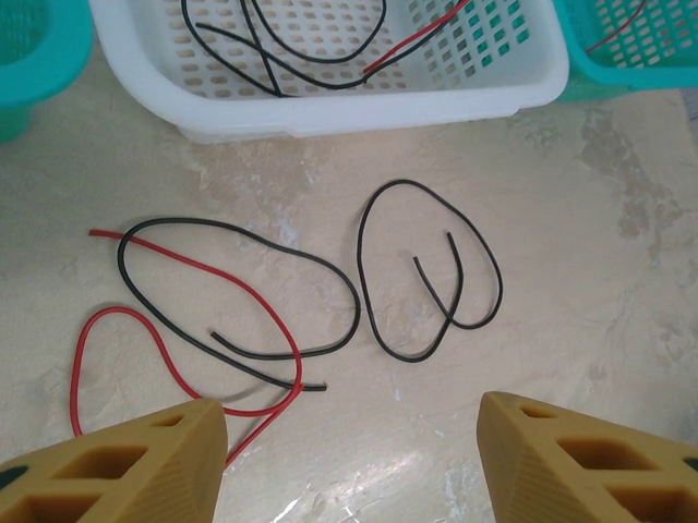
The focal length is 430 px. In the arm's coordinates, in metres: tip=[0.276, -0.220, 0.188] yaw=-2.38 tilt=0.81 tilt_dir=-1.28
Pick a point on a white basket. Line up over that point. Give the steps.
White basket: at (327, 108)
Going straight down, the gripper lands at: (216, 383)
Gap right in the image: about 0.019 m
Gap up in the image: about 0.119 m
Image right, in the arm's axes = (cos(yaw), sin(yaw)) = (cos(-2.38), sin(-2.38)) = (-0.724, -0.690)
Image up, in the arm's axes = (-sin(yaw), cos(yaw)) = (0.690, -0.724)
Move = gap right * image right + gap up * image up = 0.019 * (-0.724, -0.690) + 0.119 * (0.690, -0.724) = (0.068, -0.099) m
New position = tip + move = (0.276, -0.220) + (0.068, -0.099) = (0.344, -0.319) m
Length of the move = sqrt(0.068^2 + (-0.099)^2) = 0.120 m
Lined up to begin with (within 0.02 m)? 0.120 >= 0.02, so no
